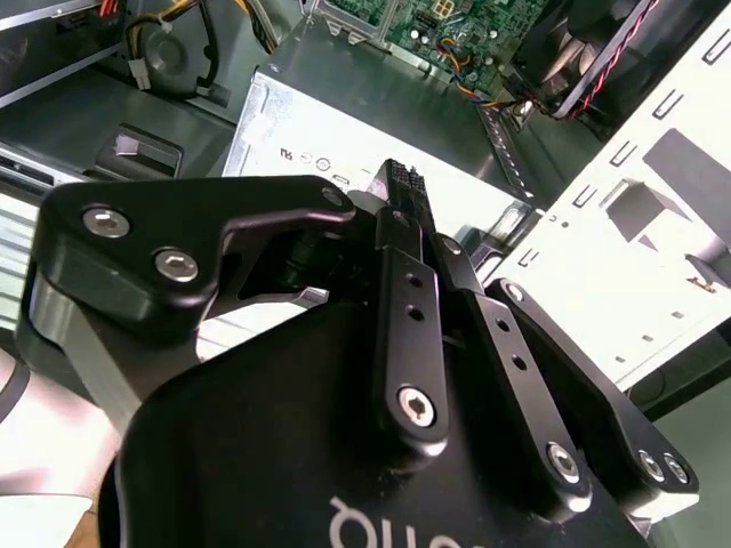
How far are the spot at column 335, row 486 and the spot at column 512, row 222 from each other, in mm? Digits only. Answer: 186
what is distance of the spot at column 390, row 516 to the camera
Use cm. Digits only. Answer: 6.1
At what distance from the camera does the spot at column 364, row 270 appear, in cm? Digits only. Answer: 11.6
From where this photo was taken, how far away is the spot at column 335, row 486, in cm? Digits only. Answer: 6.1
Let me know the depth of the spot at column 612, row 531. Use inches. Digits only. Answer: 3.0
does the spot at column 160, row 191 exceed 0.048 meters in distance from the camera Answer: yes
